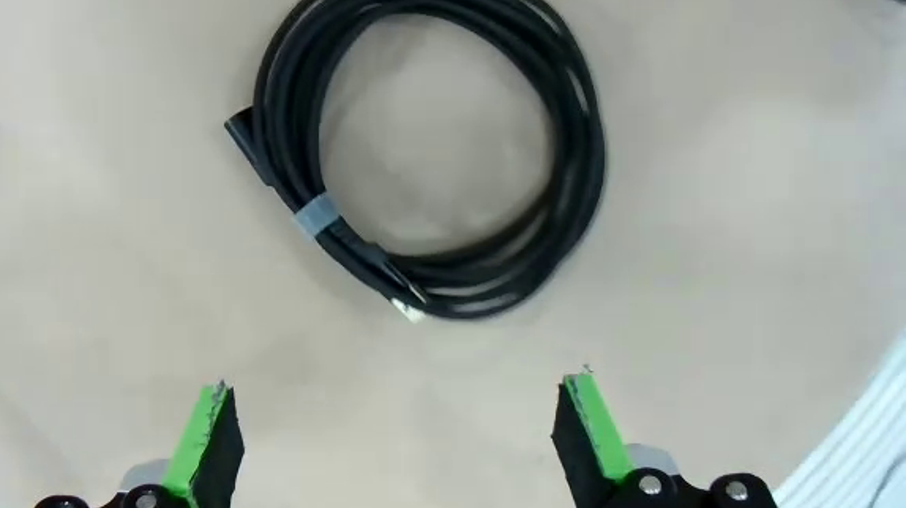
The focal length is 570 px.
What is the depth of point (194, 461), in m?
0.106
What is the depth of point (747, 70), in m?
0.225
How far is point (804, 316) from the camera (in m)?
0.246
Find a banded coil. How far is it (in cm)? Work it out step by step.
Location: (314, 220)
Edges: (296, 7), (575, 246)
Size in pixels = sqrt((575 - 296)**2 + (246 - 7)**2) = 367 px
True size ~ 14.6 cm
Distance from the camera = focal length * true size / size in pixels = 570 * 14.6 / 367 = 22.7 cm
